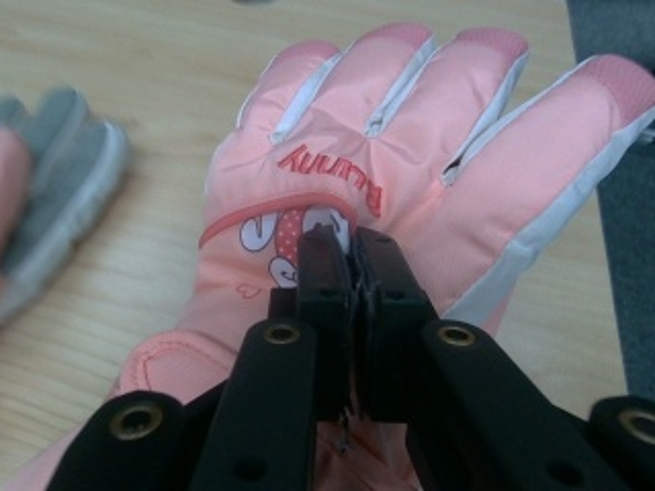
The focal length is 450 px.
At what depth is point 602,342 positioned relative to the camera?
22.1 centimetres

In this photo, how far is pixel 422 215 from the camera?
0.384ft

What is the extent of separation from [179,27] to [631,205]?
113.1cm

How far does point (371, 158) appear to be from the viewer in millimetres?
124

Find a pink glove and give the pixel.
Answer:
(396, 131)

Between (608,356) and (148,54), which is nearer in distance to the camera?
(608,356)

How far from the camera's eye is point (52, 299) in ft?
0.655

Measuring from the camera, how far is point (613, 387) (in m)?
0.210

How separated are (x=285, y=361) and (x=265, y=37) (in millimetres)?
302

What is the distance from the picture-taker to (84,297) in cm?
20.2

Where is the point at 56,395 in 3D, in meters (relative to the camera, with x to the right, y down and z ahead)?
(-0.114, 0.063, 0.179)

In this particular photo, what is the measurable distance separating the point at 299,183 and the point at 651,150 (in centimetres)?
136.4

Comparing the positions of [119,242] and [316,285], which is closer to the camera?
[316,285]

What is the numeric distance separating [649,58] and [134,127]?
1628 millimetres

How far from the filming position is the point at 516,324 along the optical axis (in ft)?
0.725

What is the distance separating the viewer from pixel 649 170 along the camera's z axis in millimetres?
1155

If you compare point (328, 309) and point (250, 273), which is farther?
point (250, 273)

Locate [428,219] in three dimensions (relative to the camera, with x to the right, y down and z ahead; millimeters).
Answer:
(26, -7, 116)
